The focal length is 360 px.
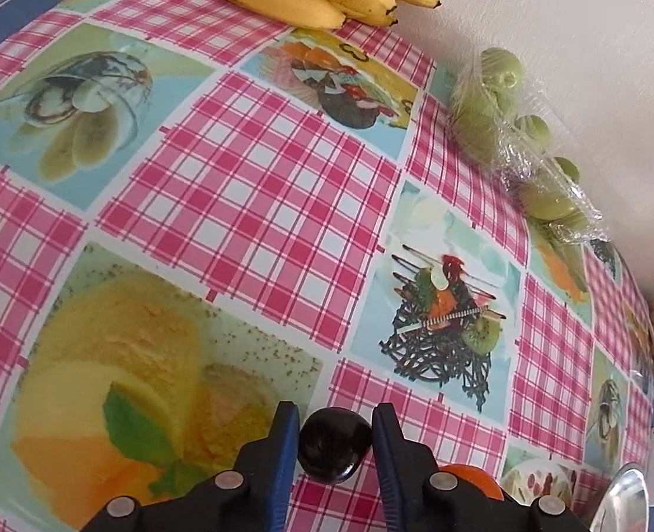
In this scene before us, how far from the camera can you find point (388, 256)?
0.634ft

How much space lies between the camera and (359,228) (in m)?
0.191

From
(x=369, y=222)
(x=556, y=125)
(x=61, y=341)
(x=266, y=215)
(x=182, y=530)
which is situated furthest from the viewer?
(x=556, y=125)

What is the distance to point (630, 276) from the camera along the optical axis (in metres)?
0.404

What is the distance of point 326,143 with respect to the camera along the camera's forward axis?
8.00 inches

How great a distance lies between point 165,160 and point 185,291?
66 millimetres

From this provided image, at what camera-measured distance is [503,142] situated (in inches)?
9.02

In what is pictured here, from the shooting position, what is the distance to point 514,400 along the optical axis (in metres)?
0.201

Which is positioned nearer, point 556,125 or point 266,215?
point 266,215

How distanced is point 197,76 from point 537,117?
313 mm

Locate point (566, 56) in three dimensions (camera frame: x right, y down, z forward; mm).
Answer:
(242, -229, 267)

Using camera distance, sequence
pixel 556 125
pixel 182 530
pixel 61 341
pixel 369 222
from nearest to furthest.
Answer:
pixel 182 530 < pixel 61 341 < pixel 369 222 < pixel 556 125

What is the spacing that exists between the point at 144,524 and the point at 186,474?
6.1 cm

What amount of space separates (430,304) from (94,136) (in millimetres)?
199

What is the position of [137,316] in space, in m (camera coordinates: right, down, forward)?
(-0.074, 0.018, 0.127)

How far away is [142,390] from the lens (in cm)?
11.7

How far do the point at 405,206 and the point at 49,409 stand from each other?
20.9cm

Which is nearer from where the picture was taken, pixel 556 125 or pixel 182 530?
pixel 182 530

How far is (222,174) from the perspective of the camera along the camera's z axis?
167mm

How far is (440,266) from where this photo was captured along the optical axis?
0.209 metres

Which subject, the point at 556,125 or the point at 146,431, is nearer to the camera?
the point at 146,431

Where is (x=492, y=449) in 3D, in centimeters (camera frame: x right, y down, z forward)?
(9.9, 10.6, 17.8)

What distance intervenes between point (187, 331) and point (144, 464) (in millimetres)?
55
